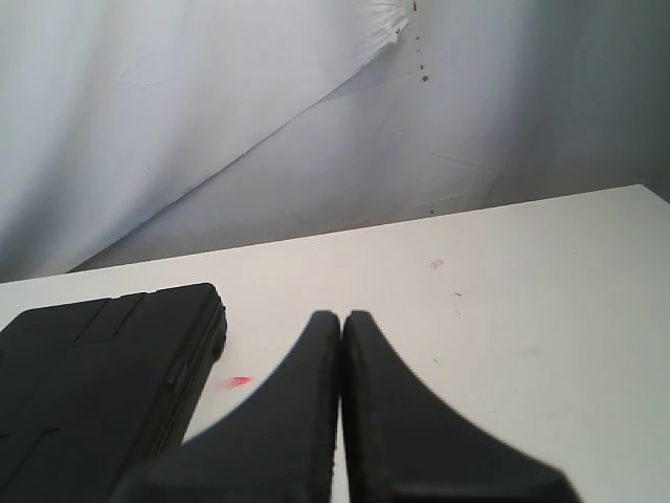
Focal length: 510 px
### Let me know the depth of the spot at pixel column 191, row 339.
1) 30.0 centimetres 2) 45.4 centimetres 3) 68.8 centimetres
2

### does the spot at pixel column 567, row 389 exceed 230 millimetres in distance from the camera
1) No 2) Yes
2

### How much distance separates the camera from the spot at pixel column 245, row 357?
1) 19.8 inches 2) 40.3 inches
1

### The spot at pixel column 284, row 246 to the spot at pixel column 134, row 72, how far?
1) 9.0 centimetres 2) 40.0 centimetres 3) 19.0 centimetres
2

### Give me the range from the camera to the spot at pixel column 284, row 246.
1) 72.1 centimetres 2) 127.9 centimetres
1

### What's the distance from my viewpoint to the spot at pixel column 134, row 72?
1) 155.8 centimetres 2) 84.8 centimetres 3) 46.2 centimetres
2

